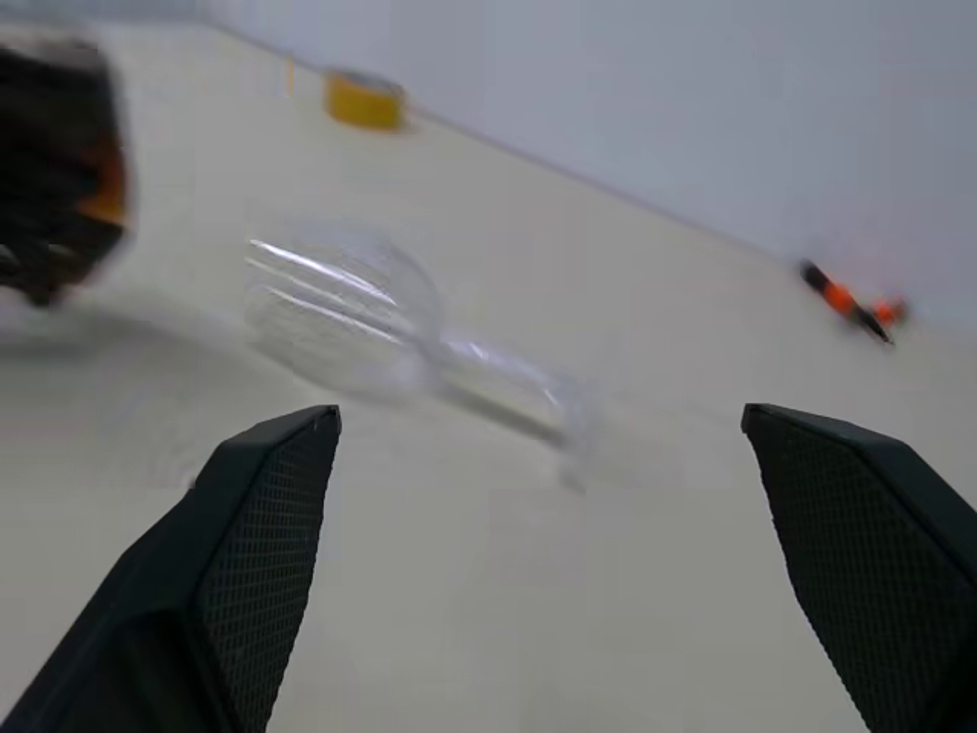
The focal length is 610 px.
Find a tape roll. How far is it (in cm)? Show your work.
Pixel: (364, 100)
Edges: (326, 94), (403, 105)
Span in pixels = √((403 − 326)² + (105 − 94)²) = 78 px
Actual span ≈ 8.6 cm
Distance = focal length × actual span / span in pixels = 610 × 8.6 / 78 = 67.3 cm
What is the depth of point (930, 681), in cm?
6.2
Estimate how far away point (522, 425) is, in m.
0.324
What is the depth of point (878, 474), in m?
0.071
